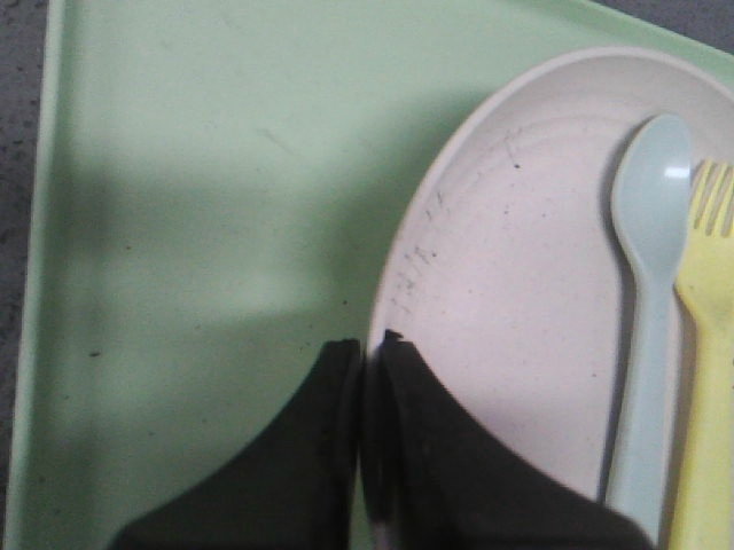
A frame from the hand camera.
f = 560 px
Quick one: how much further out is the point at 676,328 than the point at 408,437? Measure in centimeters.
13.3
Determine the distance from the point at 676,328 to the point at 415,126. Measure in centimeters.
12.4
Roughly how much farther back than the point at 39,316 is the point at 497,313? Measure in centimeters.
4.6
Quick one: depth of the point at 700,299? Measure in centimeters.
21.4
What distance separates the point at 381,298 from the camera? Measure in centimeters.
12.5
